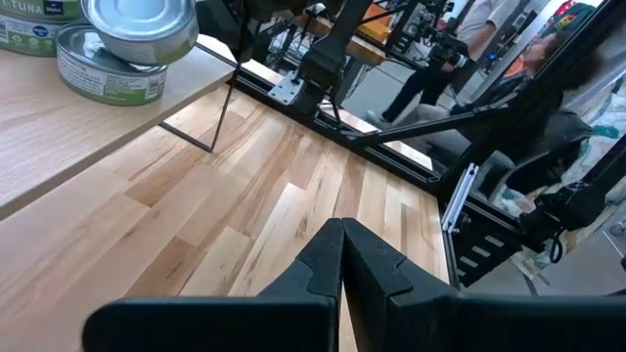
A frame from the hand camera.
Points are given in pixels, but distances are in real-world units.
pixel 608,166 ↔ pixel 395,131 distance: 43 cm.
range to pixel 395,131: 67 cm.
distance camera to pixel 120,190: 38 cm.
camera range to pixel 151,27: 25 cm.
